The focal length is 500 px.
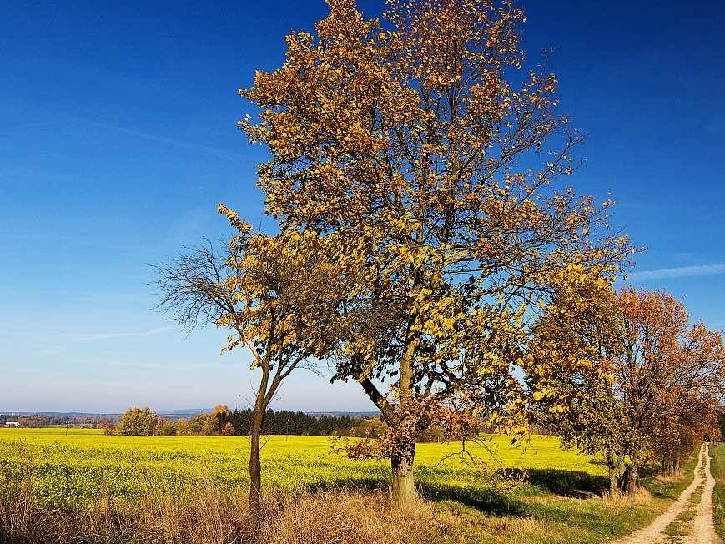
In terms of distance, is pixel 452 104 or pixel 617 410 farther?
pixel 617 410

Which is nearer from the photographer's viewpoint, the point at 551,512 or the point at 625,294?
the point at 551,512

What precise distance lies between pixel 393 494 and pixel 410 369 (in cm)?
332

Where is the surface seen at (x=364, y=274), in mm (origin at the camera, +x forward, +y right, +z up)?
(11883, 56, -48)

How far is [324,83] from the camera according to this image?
13.4 m

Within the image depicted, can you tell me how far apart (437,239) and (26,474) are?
1048 centimetres

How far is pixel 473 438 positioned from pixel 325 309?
15.4 feet

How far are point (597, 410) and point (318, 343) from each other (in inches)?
738

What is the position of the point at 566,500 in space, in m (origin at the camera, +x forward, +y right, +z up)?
(22.56, 9.50, -10.59)

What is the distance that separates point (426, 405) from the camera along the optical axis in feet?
39.0

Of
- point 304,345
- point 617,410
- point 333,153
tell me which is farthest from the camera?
point 617,410

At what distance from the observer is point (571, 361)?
39.0ft

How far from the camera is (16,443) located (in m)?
34.6

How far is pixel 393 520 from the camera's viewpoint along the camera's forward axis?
11553mm

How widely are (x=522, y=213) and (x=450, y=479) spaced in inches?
796

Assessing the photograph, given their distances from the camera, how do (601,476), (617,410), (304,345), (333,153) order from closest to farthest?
(304,345)
(333,153)
(617,410)
(601,476)

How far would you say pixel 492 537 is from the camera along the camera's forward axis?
12161 mm

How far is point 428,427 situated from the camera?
12.1 m

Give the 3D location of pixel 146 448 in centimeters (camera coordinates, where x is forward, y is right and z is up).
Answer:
(3898, -1644, -1348)

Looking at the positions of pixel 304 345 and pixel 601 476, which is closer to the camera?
pixel 304 345

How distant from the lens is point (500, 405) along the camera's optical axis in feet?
40.1

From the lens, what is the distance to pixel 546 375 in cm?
1230

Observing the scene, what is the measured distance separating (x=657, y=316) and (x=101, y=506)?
32.3 m
